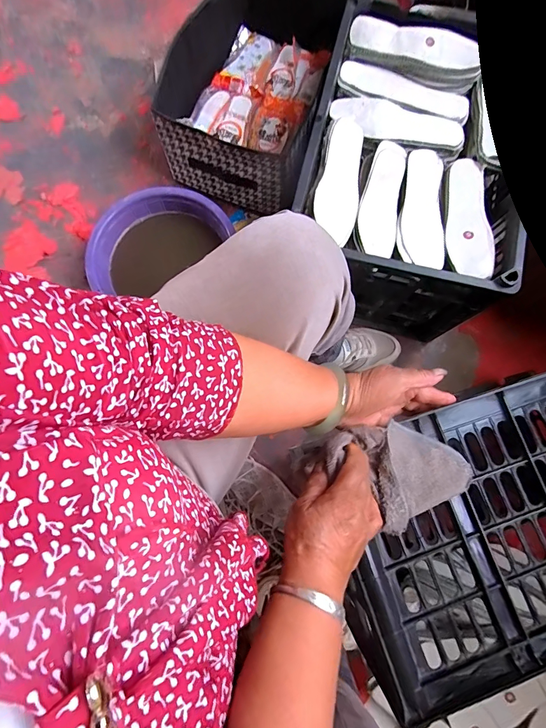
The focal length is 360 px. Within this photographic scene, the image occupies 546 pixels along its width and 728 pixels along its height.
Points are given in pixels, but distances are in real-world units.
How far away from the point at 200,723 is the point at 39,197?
1048 millimetres

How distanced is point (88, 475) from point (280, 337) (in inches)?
8.18

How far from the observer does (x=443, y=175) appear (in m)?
0.626

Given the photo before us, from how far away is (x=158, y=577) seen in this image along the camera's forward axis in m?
0.188

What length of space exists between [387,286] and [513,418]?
0.923ft

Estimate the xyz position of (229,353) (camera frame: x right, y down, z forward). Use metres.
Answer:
(-0.034, -0.008, 0.288)

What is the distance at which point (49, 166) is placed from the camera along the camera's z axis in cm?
89.8

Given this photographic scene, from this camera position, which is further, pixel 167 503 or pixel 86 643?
pixel 167 503

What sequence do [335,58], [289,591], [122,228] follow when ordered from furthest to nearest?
[122,228] → [335,58] → [289,591]

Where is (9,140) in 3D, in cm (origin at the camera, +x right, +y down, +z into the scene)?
(-66.8, -56.6, 92.3)

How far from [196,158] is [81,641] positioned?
2.656 feet

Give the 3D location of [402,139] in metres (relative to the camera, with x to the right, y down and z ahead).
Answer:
(0.223, -0.386, 0.627)

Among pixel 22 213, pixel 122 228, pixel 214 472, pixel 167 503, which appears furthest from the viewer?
pixel 22 213

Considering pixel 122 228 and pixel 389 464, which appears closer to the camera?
pixel 389 464

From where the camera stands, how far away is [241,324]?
31.8 centimetres

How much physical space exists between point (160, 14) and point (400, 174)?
2.630 feet

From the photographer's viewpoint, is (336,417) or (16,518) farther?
(336,417)

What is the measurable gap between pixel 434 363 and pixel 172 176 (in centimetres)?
73.1

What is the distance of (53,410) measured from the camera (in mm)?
182

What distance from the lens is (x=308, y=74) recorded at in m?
0.860

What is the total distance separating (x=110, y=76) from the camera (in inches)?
36.14

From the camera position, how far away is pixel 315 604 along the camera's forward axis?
0.290 m

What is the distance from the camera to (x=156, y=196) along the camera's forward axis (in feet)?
2.437
